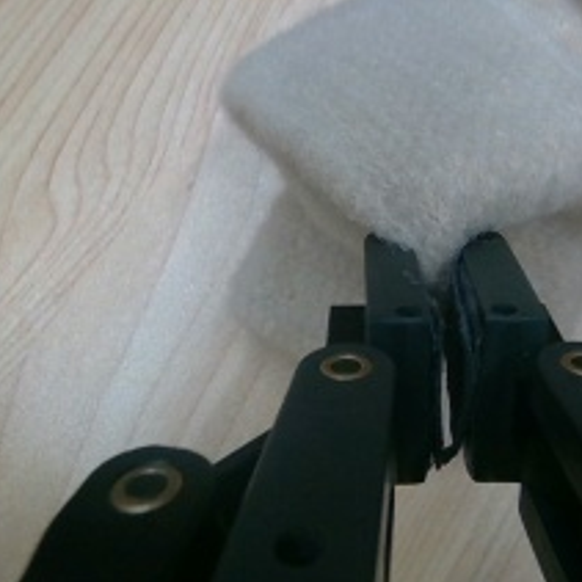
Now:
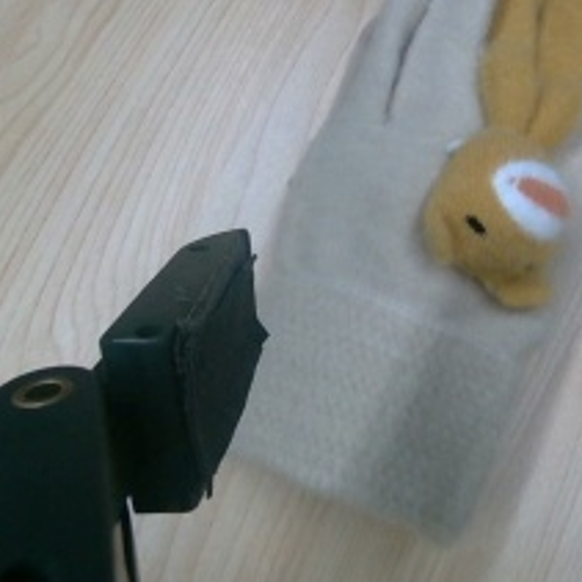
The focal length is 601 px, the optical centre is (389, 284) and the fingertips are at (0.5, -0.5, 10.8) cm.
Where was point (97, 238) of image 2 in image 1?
[117, 81]
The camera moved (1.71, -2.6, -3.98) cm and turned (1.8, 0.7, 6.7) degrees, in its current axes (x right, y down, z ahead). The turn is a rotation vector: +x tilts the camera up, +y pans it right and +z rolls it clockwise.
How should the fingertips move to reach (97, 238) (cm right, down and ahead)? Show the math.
In image 1: (117, 81)
Lens distortion: small
Corrected for the turn = (117, 81) rotated by (-1.8, -0.7, -6.7) degrees = (90, 134)
Parallax in y = 134 - 238 = -104 px
Pixels from centre = 134 - 284 = -150 px
Depth = (focal length × move down - pixels from centre × move ahead) / parallax = (601 × (-2.6) - (-150) × (-3.98)) / (-104) = (-1562.6 - 597) / (-104) = -2159.6 / (-104) = 20.8 cm
Right of the camera = (x - centre x) × depth / focal length = (97 - 389) × 20.8 / 601 = -10.1 cm
Down from the camera = (y - centre y) × depth / focal length = (238 - 284) × 20.8 / 601 = -1.6 cm
From the fingertips = (right, down, depth) - fingertips = (-10.1, -1.6, 20.8) - (0.5, -0.5, 10.8) = (-10.6, -1.1, 10.0) cm
Is that point where the fingertips would close? no
